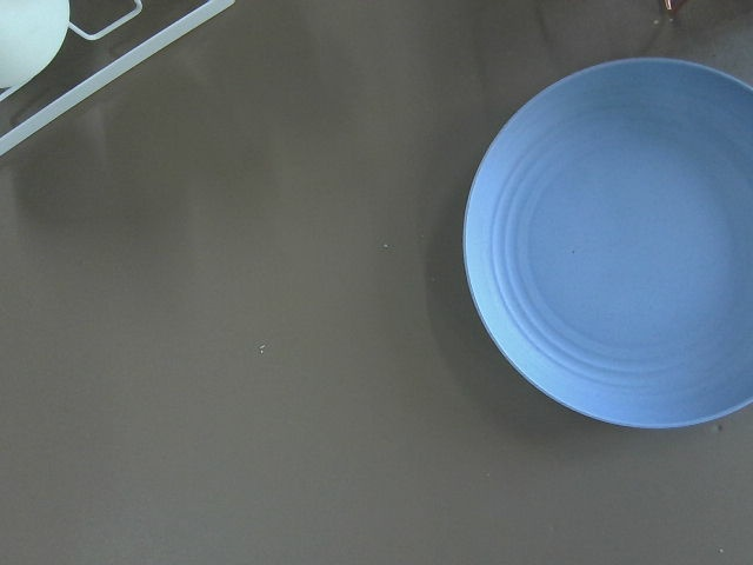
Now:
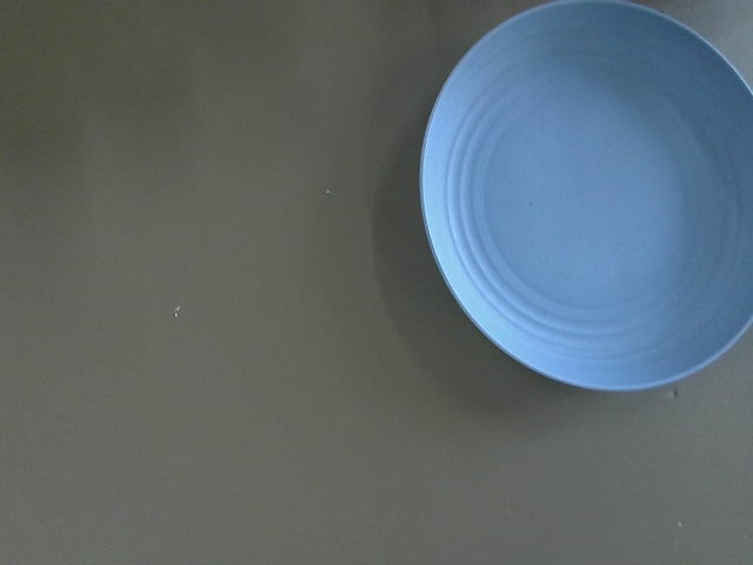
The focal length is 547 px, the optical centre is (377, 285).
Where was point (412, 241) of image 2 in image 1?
[462, 286]
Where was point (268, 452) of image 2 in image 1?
[338, 466]
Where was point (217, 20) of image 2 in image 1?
[294, 101]
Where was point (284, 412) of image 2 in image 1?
[351, 433]
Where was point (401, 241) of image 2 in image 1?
[452, 287]
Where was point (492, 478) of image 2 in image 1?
[534, 499]
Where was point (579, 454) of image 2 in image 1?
[618, 482]
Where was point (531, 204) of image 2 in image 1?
[574, 250]
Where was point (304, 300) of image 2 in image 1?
[367, 339]
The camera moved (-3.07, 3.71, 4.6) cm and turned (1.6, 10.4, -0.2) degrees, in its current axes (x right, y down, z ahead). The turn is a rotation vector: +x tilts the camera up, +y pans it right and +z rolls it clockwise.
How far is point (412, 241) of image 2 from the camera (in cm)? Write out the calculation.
Same point in image 1: (462, 286)
Lens distortion: small
Without the rotation = (462, 286) rotated by (-1.6, -10.4, 0.2) degrees = (362, 301)
Shift in y = 301 − 241 = 60 px
Pixels from centre = 301 − 285 = 16 px
Depth = (focal length × move down − pixels from centre × move ahead) / shift = (547 × 3.71 − 16 × 4.6) / 60 = (2029.37 − 73.6) / 60 = 1955.77 / 60 = 32.6 cm
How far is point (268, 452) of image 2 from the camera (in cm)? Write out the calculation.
Same point in image 1: (338, 466)
Lens distortion: small
Without the rotation = (338, 466) rotated by (-1.6, -10.4, 0.2) degrees = (234, 489)
Shift in y = 489 − 452 = 37 px
Pixels from centre = 489 − 285 = 204 px
Depth = (focal length × move down − pixels from centre × move ahead) / shift = (547 × 3.71 − 204 × 4.6) / 37 = (2029.37 − 938.4) / 37 = 1090.97 / 37 = 29.5 cm
